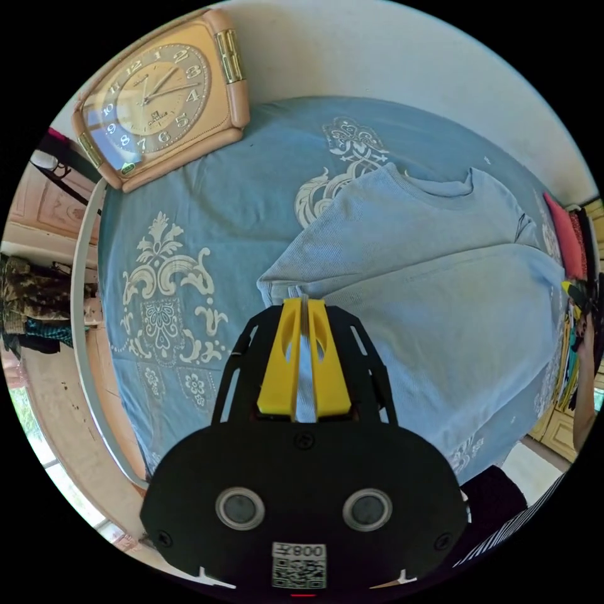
What's the z-distance of the surface at <280, 207> from the camera? roughly 0.209 m
Which is farther away in this picture, the surface at <156, 243> or the surface at <353, 190>? the surface at <156, 243>
Measure how far the surface at <208, 286> and the surface at <423, 187> are from each other. roughly 0.340 m
How far away does the surface at <423, 187> sit from the point where this was shot? roughly 0.188 m
Camera distance of the surface at <208, 286>? roughly 0.217 m
